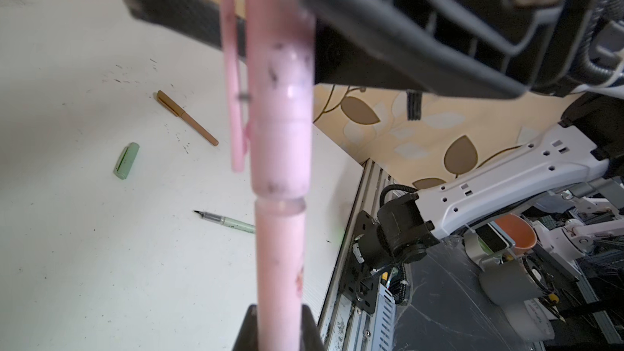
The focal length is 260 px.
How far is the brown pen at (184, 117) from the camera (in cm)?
45.2
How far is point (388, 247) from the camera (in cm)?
42.9
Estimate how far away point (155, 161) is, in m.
0.39
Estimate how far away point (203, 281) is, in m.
0.33
